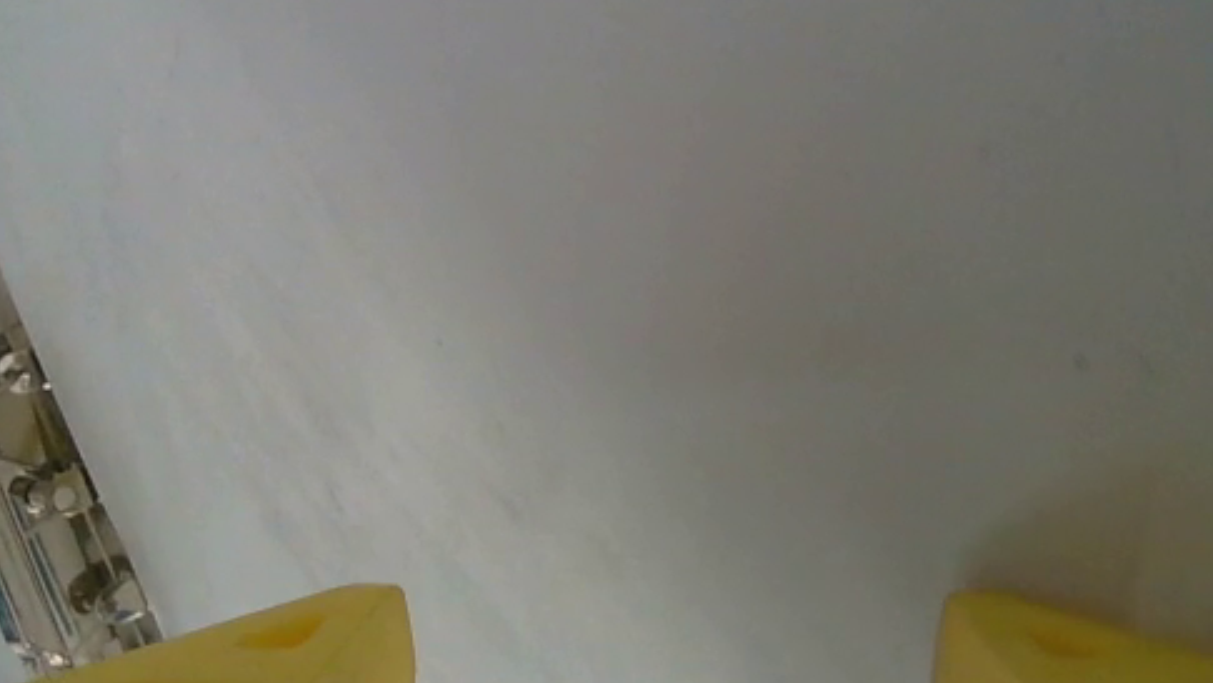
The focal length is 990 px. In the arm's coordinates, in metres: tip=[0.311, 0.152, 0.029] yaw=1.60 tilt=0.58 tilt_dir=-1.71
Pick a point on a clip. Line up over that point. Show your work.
Clip: at (28, 509)
Where the gripper would land: (752, 551)
Offset right in the image ≈ -0.143 m
Offset up in the image ≈ -0.041 m (measured in the arm's xy plane; from this camera angle, the point appears above the landing spot)
Image right, in the arm's axes = (cos(yaw), sin(yaw)) = (cos(1.60), sin(1.60)) = (-0.029, 1.000)
Image up, in the arm's axes = (-sin(yaw), cos(yaw)) = (-1.000, -0.029)
Move = offset right * image right + offset up * image up = -0.143 * (-0.029, 1.000) + (-0.041) * (-1.000, -0.029) = (0.045, -0.142) m
Target = tip + move = (0.311, 0.152) + (0.045, -0.142) = (0.356, 0.010) m
Distance to move = sqrt(0.045^2 + (-0.142)^2) = 0.149 m
Lined up already (within 0.02 m)? 0.149 >= 0.02, so no
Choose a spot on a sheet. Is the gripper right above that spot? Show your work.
Sheet: at (741, 133)
Where the gripper would land: (752, 551)
Offset right in the image ≈ -0.003 m
Offset up in the image ≈ 0.045 m
Image right, in the arm's axes = (cos(yaw), sin(yaw)) = (cos(1.60), sin(1.60)) = (-0.029, 1.000)
Image up, in the arm's axes = (-sin(yaw), cos(yaw)) = (-1.000, -0.029)
Move = offset right * image right + offset up * image up = -0.003 * (-0.029, 1.000) + 0.045 * (-1.000, -0.029) = (-0.045, -0.004) m
Target = tip + move = (0.311, 0.152) + (-0.045, -0.004) = (0.266, 0.148) m
Distance to move = sqrt((-0.045)^2 + (-0.004)^2) = 0.045 m
Lined up (within 0.02 m)? 0.045 >= 0.02, so no
